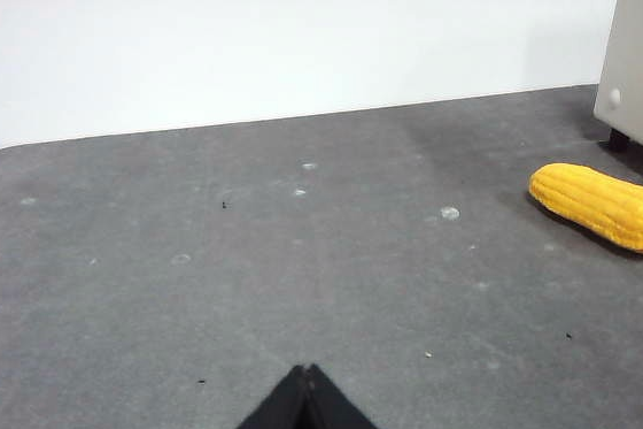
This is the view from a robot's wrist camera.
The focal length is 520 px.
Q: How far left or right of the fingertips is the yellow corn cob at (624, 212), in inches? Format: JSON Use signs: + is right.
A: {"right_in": 8.6}
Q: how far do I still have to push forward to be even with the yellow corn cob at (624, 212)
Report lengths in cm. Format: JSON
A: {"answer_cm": 25.0}
